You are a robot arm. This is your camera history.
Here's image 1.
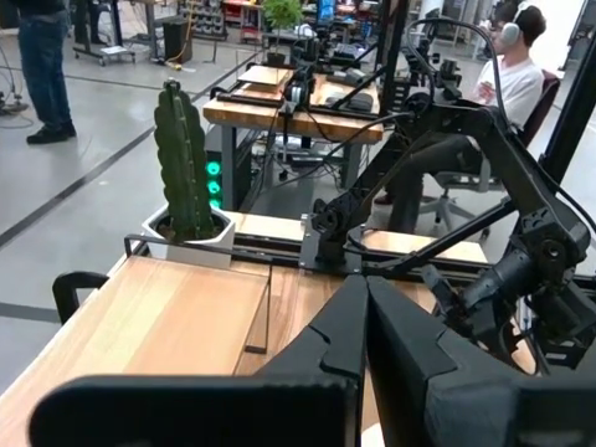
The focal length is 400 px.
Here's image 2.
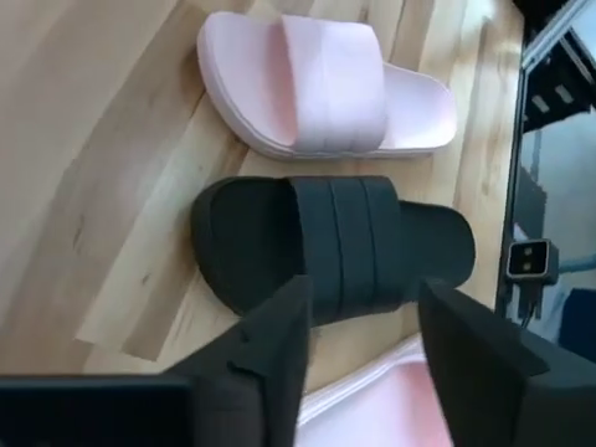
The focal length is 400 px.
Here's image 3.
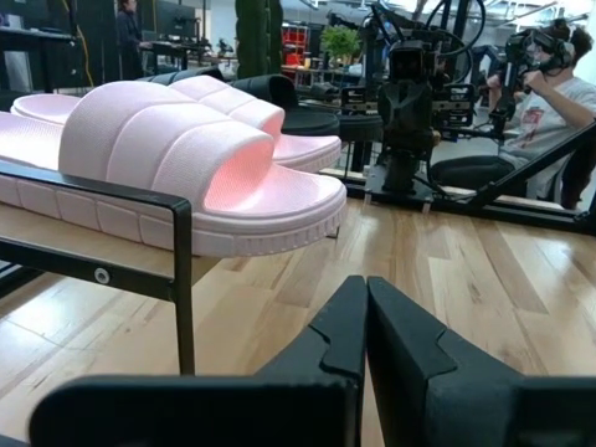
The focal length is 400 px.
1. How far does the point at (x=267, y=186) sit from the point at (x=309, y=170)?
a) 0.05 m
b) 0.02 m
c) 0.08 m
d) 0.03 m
c
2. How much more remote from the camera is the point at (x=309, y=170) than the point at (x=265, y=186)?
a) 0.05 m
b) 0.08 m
b
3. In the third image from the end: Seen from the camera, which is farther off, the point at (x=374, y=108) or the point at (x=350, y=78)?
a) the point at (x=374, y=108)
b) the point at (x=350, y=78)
b
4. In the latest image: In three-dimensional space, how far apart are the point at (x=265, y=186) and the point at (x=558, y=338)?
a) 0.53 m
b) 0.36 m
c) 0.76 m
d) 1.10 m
b
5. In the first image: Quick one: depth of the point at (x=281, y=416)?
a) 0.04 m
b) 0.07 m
a
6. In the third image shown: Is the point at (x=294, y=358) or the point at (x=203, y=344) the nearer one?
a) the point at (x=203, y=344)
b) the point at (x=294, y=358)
b
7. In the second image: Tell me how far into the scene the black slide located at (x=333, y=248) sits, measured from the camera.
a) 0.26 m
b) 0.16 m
a
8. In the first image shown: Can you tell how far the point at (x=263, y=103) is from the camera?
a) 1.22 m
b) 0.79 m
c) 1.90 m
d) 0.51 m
c
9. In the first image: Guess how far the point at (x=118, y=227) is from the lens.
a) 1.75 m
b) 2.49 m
b
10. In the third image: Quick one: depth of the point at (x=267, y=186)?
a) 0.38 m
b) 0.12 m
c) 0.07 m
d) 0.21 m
d
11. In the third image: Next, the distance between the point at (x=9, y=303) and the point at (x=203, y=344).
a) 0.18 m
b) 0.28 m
a
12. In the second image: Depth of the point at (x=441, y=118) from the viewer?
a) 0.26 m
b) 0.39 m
b
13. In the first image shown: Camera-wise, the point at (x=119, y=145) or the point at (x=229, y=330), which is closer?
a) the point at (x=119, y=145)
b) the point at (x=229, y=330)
b
